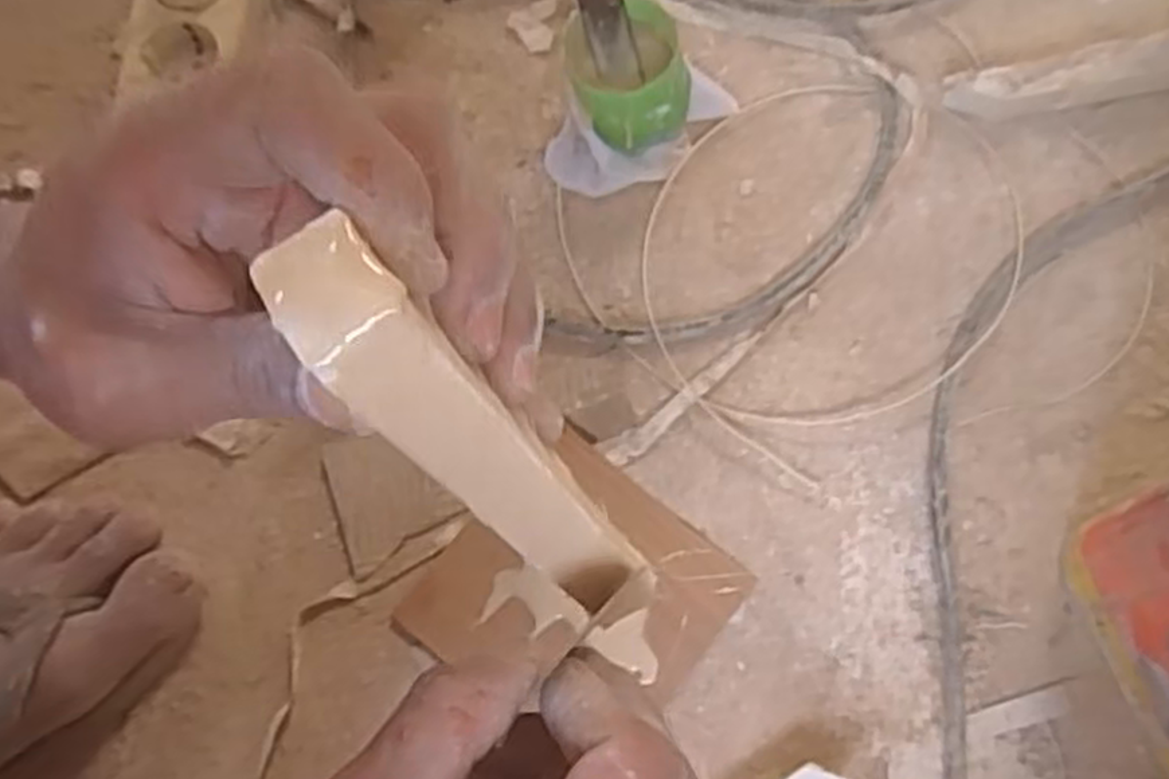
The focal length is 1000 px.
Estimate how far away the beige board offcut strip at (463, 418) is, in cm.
22.7
